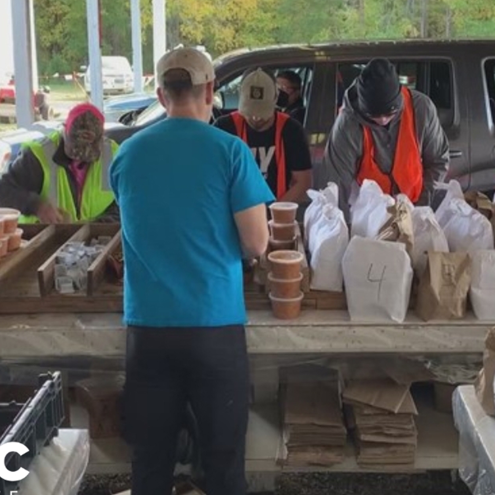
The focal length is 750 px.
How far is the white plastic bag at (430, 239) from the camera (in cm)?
255.7
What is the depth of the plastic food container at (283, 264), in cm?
242.4
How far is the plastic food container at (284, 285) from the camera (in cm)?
244.1
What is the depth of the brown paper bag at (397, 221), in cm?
250.6
